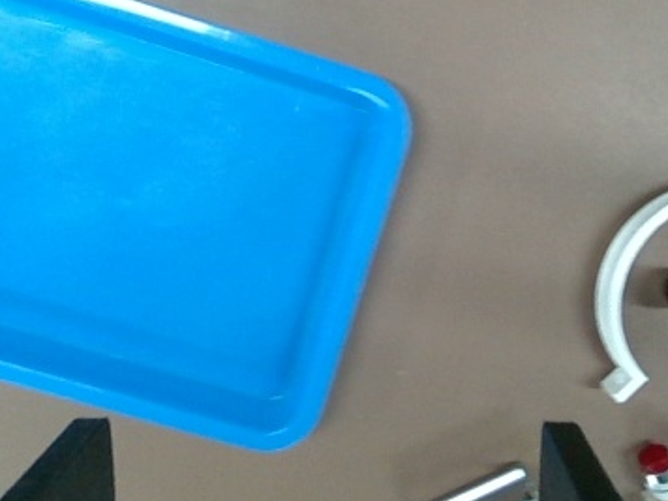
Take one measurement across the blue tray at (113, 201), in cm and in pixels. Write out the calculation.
Real size ≈ 26.1 cm
Opposite edges: (46, 390), (160, 9)
Apparent size = sqrt((160 - 46)^2 + (390 - 9)^2) = 398 px
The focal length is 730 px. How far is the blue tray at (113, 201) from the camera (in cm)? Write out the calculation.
Depth = focal length * real size / apparent size = 730 * 26.1 / 398 = 47.9 cm
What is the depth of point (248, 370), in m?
0.512
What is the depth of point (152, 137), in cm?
48.3
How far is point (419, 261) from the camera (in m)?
0.506
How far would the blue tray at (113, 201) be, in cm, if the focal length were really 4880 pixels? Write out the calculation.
Depth = focal length * real size / apparent size = 4880 * 26.1 / 398 = 320.0 cm
